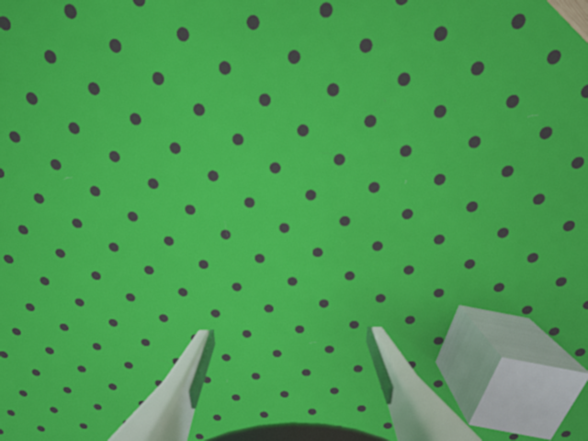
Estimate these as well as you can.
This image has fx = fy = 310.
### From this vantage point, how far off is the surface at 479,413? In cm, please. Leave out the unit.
17.3

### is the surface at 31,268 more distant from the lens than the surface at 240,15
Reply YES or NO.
YES.

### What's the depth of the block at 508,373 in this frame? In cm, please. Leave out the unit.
16.4

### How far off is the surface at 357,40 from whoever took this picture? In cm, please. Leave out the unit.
16.2

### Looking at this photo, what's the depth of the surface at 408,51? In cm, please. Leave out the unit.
16.2

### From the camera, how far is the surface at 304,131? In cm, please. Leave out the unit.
17.7

